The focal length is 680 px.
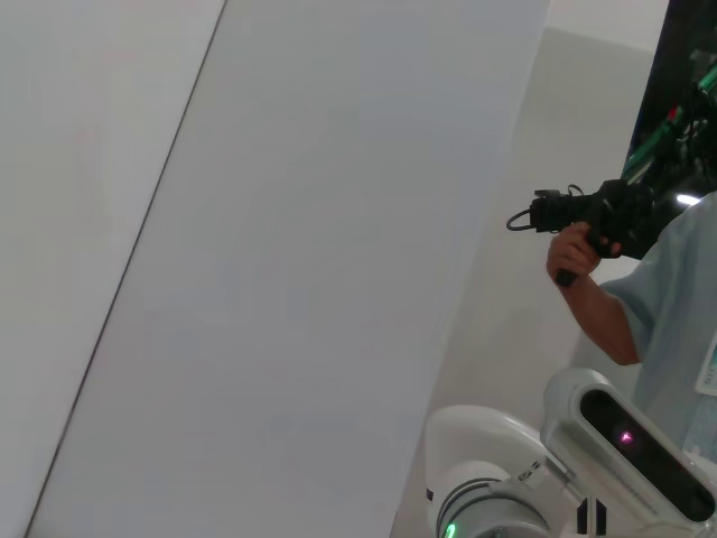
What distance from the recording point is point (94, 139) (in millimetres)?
588

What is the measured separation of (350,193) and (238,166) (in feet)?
0.417

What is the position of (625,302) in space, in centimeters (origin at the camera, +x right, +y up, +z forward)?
(44.0, -4.8, 110.1)

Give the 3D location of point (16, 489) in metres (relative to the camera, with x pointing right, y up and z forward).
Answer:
(-0.316, -0.205, 0.650)

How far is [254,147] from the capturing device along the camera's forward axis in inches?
29.73

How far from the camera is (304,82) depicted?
77.0 cm

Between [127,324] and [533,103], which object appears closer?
[127,324]

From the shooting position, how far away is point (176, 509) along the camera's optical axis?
2.379 feet

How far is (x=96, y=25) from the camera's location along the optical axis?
53.9cm

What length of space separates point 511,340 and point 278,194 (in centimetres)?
110.3

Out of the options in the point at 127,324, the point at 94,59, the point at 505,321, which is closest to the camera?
the point at 94,59

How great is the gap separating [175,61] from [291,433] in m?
0.406

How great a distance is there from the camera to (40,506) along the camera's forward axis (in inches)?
28.05

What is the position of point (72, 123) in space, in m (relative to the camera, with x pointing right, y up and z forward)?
(-0.222, 0.118, 0.548)

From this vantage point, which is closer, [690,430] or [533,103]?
[690,430]

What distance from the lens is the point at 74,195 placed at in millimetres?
583

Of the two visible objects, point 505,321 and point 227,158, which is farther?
point 505,321

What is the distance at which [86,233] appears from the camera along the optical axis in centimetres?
62.2

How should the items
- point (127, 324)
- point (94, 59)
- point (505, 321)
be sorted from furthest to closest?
point (505, 321) → point (127, 324) → point (94, 59)

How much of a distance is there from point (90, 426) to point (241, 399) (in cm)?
15.6

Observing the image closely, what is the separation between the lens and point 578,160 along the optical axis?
1790 millimetres

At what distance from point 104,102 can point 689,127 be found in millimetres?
1073
